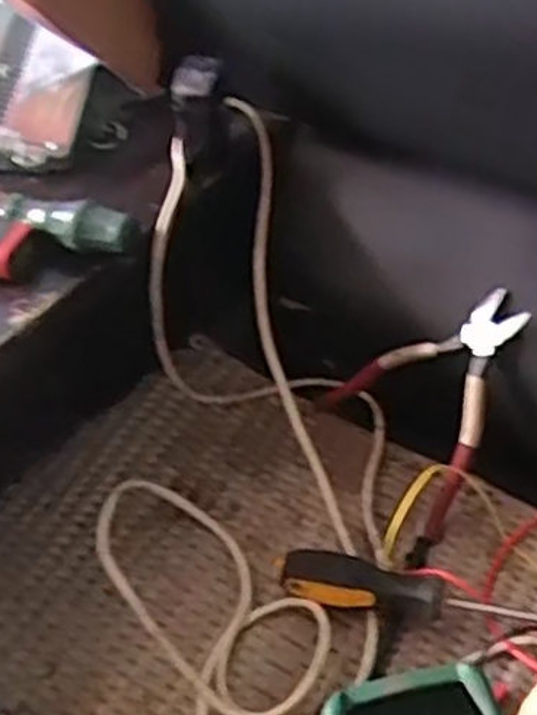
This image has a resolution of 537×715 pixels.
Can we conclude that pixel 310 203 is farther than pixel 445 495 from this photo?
Yes

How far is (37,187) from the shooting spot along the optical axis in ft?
2.150

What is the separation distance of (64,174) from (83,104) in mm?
64

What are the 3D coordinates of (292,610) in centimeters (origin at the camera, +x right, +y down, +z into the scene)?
(1.7, 16.5, 60.7)

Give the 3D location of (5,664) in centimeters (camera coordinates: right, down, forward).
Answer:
(-16.4, 19.1, 60.1)

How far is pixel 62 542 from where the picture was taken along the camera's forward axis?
2.176ft

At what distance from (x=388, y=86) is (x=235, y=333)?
0.761ft

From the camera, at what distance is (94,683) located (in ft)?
1.933

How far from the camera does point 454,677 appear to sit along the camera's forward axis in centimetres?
50.9

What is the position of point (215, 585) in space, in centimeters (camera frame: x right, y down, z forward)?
(-3.5, 15.3, 62.9)

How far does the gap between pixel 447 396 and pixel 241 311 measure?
18.0cm

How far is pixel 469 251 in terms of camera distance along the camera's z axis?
657 millimetres

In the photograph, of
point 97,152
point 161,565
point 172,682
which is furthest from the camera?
point 97,152

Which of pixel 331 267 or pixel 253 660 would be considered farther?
pixel 331 267

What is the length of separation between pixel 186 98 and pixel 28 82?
159 millimetres

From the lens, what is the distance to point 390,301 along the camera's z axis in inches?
27.16

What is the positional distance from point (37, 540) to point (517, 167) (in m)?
0.433

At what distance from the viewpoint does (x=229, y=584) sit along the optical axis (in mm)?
629

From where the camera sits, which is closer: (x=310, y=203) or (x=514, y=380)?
(x=514, y=380)

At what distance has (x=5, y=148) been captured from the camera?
0.663 m

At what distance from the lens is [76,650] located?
23.92 inches

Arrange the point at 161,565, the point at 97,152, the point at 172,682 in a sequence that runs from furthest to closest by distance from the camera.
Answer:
the point at 97,152, the point at 161,565, the point at 172,682

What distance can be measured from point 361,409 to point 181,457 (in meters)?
0.148
